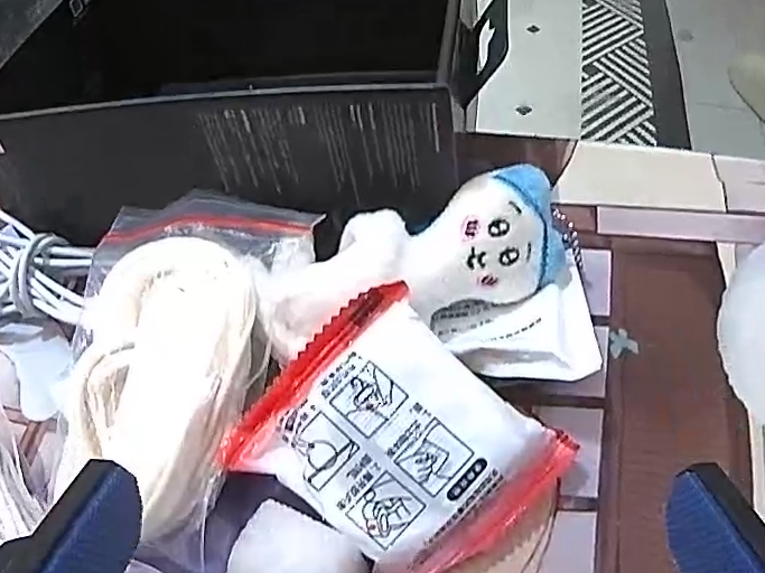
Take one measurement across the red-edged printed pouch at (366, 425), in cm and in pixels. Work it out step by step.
True span ≈ 6.8 cm
Endpoints: (294, 358), (495, 544)
Span in pixels = √((495 − 294)² + (544 − 358)²) = 274 px
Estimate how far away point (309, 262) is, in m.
0.190
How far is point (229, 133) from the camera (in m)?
0.192
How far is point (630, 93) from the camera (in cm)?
89.6
